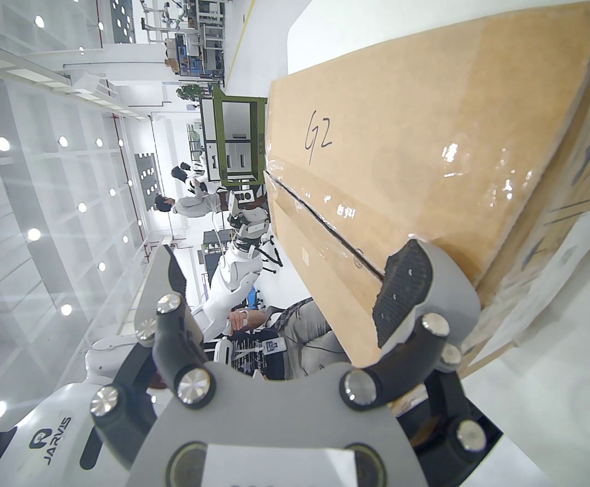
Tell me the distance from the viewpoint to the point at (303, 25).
About 50.7 centimetres.
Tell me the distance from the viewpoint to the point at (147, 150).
About 591.3 centimetres.
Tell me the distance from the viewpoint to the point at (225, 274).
About 55.8 centimetres.
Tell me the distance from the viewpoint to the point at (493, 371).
About 22.1 centimetres.
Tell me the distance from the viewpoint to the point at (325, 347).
About 88.1 centimetres.
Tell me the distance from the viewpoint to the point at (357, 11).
About 32.9 centimetres.
